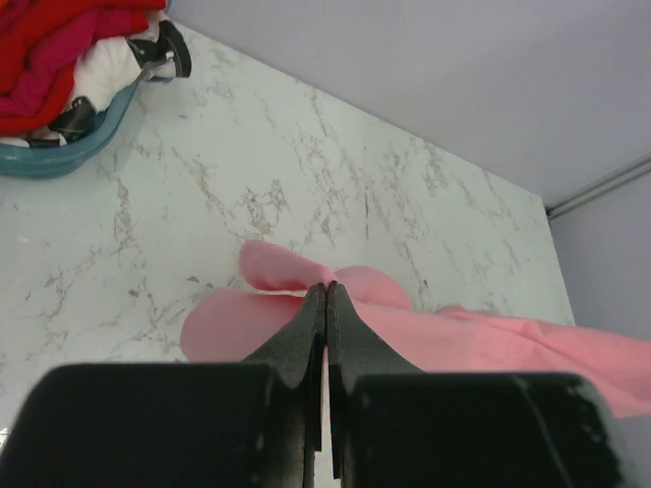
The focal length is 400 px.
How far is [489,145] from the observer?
805mm

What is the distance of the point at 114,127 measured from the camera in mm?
382

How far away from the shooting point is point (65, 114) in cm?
35.7

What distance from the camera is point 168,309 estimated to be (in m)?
0.418

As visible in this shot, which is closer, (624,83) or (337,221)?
(337,221)

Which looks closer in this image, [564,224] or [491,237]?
[491,237]

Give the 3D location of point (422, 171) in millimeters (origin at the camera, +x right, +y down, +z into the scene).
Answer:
(171, -139, 748)

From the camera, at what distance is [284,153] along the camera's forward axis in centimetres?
59.0

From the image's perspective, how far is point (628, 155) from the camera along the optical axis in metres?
0.815

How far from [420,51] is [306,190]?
0.952ft

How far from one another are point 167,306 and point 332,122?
0.411 metres

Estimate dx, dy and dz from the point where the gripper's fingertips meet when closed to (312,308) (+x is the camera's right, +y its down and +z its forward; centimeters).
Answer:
(-0.4, 0.0, -3.4)

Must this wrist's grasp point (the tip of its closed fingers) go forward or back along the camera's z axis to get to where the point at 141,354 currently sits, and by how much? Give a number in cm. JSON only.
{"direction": "forward", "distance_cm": 24.0}

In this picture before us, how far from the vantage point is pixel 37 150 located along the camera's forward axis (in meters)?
0.340

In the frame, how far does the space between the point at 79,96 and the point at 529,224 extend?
842 millimetres

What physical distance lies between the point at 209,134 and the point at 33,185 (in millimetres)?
213

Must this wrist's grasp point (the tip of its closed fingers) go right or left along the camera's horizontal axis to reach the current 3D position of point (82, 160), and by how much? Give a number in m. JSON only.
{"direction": "left", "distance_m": 0.227}

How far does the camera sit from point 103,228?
41.8cm

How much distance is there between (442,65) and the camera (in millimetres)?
645

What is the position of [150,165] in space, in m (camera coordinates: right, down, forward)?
(-0.217, -0.096, 0.474)

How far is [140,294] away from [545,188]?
0.886m

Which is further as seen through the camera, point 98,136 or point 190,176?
point 190,176

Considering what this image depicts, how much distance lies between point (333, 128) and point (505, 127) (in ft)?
1.129

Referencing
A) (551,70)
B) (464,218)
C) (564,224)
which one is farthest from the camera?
(564,224)

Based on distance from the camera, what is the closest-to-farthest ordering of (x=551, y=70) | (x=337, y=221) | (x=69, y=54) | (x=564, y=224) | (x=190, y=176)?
(x=69, y=54) < (x=190, y=176) < (x=337, y=221) < (x=551, y=70) < (x=564, y=224)

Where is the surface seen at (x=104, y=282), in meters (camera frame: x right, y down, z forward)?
(-0.228, 0.037, 0.397)

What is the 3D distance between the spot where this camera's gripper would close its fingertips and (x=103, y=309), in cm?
32.8
